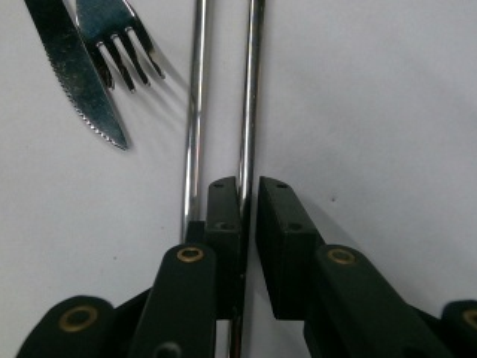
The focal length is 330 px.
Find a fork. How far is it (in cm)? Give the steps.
Pixel: (108, 18)
Edge pixels: (89, 54), (144, 27)
Apparent size = √((144 - 89)² + (54 - 27)²) = 61 px
True size ≈ 2.4 cm
Depth = focal length · true size / apparent size = 330 · 2.4 / 61 = 13.0 cm
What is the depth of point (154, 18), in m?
0.129
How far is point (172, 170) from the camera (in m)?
0.116
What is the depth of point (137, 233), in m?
0.112
